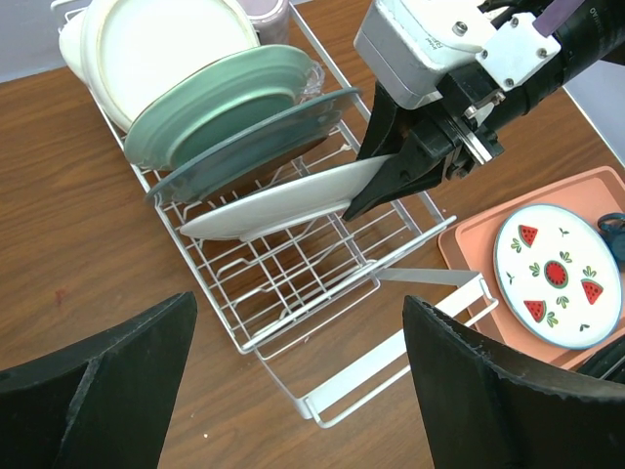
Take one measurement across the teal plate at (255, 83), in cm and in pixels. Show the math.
Real size ≈ 18.1 cm
Edge pixels: (124, 153), (307, 55)
Size in pixels = √((307 − 124)² + (153 − 55)²) = 208 px
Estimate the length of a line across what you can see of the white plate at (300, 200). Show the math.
Real size ≈ 14.1 cm
Edge pixels: (192, 237), (371, 177)
Size in pixels = √((371 − 192)² + (237 − 177)²) = 189 px
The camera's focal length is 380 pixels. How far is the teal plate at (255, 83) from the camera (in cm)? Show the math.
Depth = focal length × real size ÷ size in pixels = 380 × 18.1 ÷ 208 = 33.1 cm
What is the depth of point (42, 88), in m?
0.49
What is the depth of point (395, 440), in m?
0.45
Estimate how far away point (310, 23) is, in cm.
61.8
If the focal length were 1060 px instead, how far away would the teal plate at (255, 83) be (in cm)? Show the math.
Depth = focal length × real size ÷ size in pixels = 1060 × 18.1 ÷ 208 = 92.2 cm
